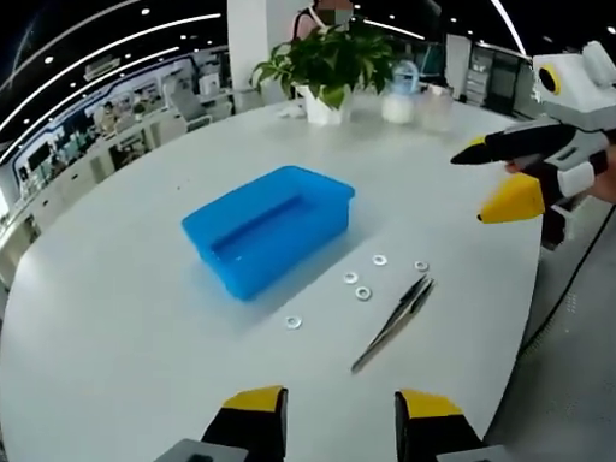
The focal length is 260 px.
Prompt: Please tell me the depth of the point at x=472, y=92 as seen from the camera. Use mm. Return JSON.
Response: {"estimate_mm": 4095}

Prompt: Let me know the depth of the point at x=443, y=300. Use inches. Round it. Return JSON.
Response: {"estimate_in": 8}

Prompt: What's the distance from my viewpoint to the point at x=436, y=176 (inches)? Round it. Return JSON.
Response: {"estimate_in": 16}

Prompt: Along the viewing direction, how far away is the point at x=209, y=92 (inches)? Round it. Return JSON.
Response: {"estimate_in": 109}

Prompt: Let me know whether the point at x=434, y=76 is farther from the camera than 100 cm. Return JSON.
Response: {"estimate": true}

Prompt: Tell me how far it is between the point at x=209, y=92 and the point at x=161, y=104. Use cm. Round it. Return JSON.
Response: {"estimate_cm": 144}

